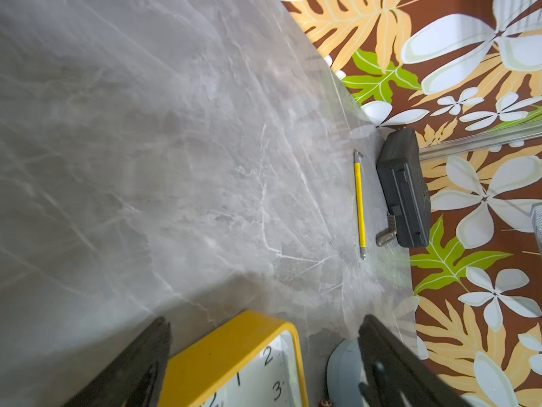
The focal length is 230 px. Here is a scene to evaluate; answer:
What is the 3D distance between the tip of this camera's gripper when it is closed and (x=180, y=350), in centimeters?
8.5

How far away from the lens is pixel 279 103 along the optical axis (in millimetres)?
264

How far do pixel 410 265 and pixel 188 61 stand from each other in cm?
73.8

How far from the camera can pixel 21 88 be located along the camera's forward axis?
10.3 centimetres

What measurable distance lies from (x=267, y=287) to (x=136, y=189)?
0.452 feet

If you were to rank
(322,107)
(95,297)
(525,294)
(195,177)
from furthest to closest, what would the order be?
(525,294) → (322,107) → (195,177) → (95,297)

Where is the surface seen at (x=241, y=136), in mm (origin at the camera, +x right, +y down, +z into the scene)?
(-28, -58, 210)

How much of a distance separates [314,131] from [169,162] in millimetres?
222

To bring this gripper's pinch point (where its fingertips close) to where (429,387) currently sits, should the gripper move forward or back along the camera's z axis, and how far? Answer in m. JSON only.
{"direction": "back", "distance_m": 0.034}

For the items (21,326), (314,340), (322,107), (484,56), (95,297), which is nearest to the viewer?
(21,326)

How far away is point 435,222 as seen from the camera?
715mm

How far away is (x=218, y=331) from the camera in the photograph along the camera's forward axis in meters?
0.164

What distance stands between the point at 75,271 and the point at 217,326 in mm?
99

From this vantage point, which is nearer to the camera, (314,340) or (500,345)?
(314,340)

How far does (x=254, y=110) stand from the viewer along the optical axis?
0.229m

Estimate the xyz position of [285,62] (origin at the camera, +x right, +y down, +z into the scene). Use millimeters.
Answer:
(17, -164, 283)

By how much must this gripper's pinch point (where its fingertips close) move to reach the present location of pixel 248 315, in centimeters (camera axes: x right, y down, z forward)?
(-1.5, 3.3, 8.3)

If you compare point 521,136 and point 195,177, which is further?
point 521,136

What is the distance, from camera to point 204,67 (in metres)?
0.186

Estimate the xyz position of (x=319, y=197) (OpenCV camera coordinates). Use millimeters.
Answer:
(65, -8, 311)

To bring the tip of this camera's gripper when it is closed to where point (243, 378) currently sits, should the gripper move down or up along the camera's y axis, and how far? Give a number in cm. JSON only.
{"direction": "down", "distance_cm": 5.2}

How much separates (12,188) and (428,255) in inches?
34.14

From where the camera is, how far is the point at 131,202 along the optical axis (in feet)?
0.438

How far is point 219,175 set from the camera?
7.33 inches

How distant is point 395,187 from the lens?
522 millimetres

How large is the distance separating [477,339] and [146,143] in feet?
2.792

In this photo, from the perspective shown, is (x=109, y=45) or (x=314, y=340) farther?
(x=314, y=340)
